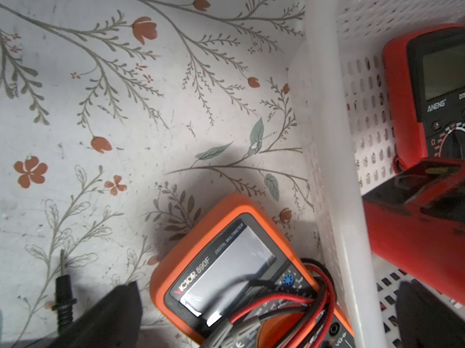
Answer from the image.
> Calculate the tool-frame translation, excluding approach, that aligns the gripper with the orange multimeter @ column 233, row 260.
left: 1.9 cm, down: 5.1 cm
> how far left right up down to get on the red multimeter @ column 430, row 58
right: 13.4 cm, up: 4.4 cm
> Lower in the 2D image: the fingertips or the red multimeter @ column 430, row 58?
the fingertips
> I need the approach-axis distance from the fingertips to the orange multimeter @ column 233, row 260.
5.9 cm
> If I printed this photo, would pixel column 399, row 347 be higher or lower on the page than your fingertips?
lower
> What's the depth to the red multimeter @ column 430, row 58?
22.3 cm
